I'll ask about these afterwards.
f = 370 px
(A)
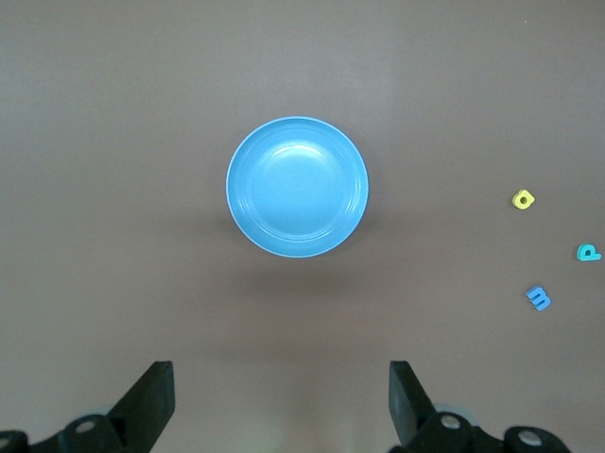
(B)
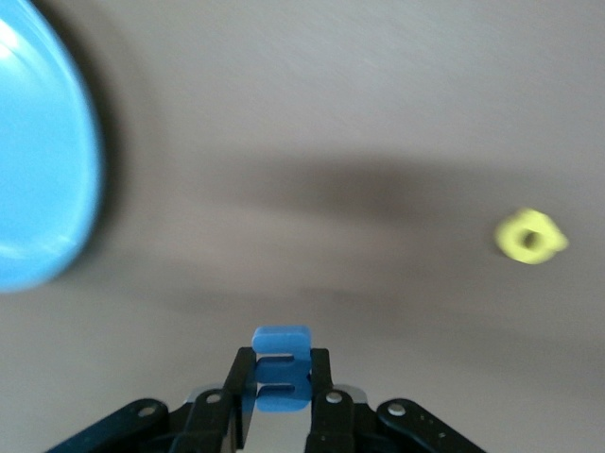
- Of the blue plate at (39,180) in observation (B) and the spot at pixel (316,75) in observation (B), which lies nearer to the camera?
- The spot at pixel (316,75) in observation (B).
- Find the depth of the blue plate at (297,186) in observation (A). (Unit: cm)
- 52.7 cm.
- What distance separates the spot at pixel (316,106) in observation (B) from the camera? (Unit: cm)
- 19.4 cm.
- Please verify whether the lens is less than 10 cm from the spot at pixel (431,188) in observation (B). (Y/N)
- N.
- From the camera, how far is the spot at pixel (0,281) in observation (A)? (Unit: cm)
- 56.6 cm.
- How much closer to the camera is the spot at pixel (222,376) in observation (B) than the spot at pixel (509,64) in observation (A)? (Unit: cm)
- 23.3 cm.
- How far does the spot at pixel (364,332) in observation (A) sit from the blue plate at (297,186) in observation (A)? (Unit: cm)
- 25.8 cm.
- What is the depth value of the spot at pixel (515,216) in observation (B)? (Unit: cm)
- 19.3 cm.
